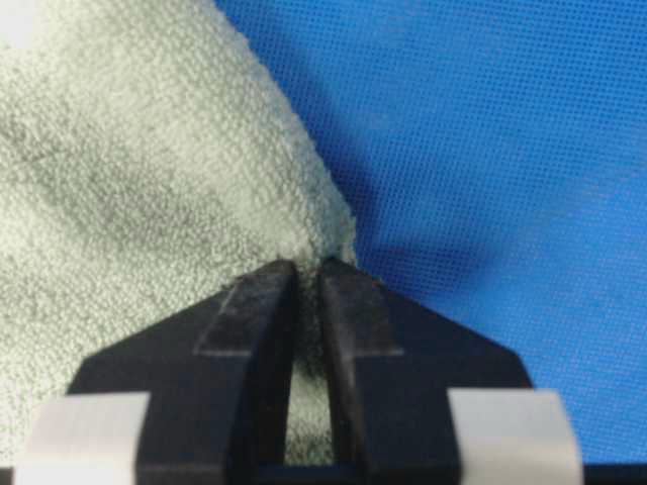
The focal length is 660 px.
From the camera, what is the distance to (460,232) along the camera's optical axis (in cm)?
16.6

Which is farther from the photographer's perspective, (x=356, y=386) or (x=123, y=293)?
(x=123, y=293)

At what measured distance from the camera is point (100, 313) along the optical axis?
0.534ft

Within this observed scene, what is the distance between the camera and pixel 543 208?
164 millimetres

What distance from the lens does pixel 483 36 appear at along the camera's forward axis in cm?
15.6

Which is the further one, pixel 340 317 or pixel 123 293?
pixel 123 293

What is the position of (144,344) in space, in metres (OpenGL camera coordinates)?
(-0.025, -0.013, -0.094)

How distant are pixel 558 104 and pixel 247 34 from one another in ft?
0.252

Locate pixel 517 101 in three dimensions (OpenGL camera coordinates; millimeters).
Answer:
(48, 36, -159)

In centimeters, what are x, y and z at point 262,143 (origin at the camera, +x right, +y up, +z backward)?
(-1.3, 2.5, -14.9)

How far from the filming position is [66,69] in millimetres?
151

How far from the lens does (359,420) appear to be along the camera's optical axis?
81mm

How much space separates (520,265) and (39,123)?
4.80 inches

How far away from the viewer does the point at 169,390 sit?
80 millimetres

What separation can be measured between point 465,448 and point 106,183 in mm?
110

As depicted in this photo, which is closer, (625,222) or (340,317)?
(340,317)

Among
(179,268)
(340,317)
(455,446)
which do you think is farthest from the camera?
(179,268)

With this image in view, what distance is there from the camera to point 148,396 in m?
0.079

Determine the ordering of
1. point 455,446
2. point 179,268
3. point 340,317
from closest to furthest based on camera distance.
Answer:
point 455,446
point 340,317
point 179,268

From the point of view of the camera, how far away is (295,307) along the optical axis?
0.149 metres

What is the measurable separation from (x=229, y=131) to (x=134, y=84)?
0.024 m

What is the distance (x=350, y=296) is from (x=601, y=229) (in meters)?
0.079

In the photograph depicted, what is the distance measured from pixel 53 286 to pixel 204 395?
0.317 feet
